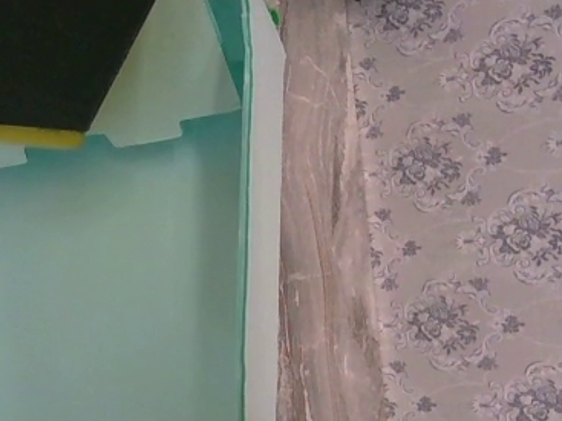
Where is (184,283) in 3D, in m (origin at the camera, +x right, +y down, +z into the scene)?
(-0.023, 0.017, 0.140)

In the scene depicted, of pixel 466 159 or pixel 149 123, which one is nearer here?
pixel 149 123

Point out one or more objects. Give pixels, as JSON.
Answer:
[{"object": "side wall", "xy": [258, 264]}]

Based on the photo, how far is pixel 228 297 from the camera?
137 mm

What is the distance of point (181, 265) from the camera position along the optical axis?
0.463 ft

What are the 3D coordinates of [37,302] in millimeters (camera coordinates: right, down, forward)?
(-63, 24, 148)

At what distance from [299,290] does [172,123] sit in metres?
0.21

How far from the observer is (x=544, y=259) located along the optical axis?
0.40 metres

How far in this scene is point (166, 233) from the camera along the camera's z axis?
0.14 metres

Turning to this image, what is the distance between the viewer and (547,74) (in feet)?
1.34

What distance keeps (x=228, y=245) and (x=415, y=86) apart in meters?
0.35

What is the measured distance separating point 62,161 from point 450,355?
352 mm

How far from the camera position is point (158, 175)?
5.77 inches

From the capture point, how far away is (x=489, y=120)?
426 mm

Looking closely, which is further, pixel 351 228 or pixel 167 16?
pixel 351 228

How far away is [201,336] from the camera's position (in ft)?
0.45

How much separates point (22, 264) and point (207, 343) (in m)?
0.06

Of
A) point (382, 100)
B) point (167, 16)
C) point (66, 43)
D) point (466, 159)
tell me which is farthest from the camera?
point (382, 100)
